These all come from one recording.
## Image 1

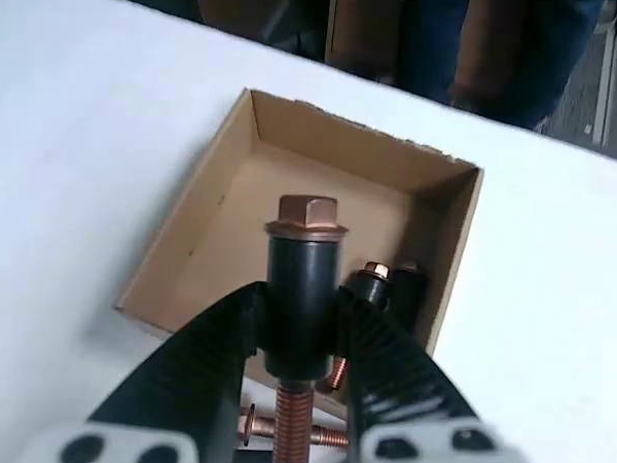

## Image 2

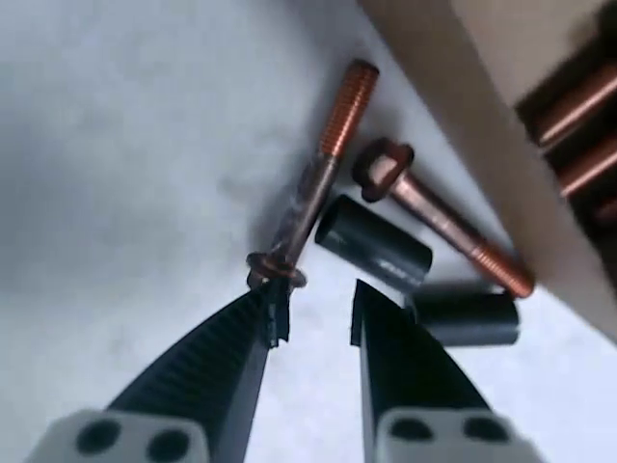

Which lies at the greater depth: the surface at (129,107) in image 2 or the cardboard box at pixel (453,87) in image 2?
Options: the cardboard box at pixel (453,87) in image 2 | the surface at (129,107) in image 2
the surface at (129,107) in image 2
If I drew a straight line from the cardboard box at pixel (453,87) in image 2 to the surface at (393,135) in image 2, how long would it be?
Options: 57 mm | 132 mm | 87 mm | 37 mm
37 mm
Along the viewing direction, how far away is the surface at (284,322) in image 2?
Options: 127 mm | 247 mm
127 mm
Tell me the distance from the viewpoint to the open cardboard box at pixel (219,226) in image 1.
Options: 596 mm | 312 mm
312 mm
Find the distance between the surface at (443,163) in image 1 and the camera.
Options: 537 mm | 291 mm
291 mm
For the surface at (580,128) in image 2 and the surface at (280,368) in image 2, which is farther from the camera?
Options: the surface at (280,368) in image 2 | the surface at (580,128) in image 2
the surface at (280,368) in image 2
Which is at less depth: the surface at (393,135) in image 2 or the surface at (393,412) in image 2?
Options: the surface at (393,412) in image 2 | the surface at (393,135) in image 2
the surface at (393,412) in image 2
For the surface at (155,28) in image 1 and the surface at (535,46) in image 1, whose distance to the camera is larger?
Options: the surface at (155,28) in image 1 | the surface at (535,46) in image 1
the surface at (535,46) in image 1
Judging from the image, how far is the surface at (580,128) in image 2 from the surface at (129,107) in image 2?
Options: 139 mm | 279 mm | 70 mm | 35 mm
139 mm
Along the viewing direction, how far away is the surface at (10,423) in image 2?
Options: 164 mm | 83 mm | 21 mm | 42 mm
164 mm
